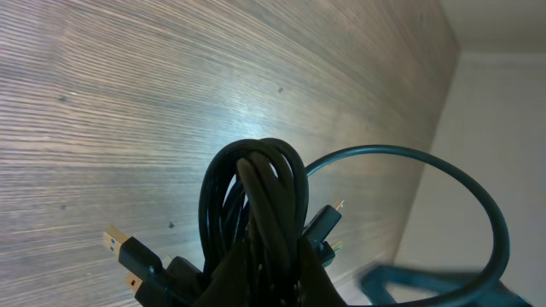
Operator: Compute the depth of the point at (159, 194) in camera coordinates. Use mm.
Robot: 244 millimetres
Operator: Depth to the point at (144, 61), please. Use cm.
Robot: 20.7 centimetres
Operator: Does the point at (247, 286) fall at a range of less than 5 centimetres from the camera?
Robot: no
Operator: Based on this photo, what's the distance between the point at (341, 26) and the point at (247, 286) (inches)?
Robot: 14.8 inches
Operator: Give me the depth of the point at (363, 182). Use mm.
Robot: 545 millimetres
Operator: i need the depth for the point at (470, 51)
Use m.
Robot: 0.770 metres
